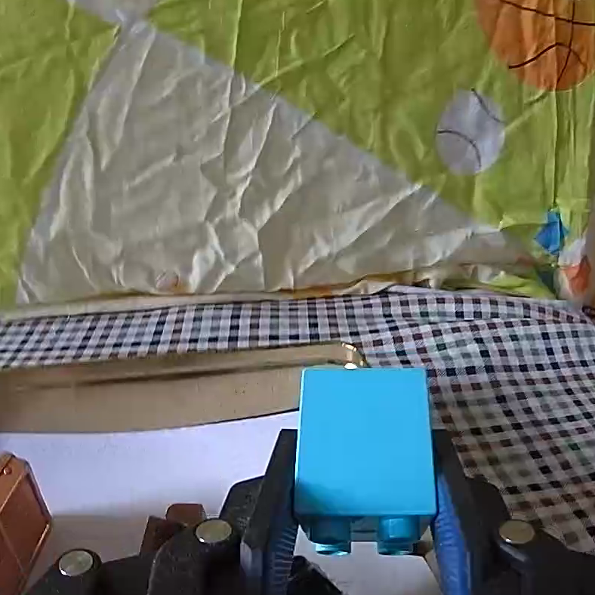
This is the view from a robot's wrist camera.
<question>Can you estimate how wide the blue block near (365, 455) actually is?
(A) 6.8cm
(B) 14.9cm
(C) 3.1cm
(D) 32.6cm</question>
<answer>C</answer>
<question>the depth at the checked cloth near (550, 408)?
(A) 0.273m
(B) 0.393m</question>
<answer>A</answer>
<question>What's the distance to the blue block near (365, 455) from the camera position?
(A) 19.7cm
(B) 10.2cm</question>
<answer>B</answer>
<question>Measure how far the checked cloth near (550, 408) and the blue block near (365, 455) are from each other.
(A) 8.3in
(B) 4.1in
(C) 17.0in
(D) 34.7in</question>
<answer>A</answer>
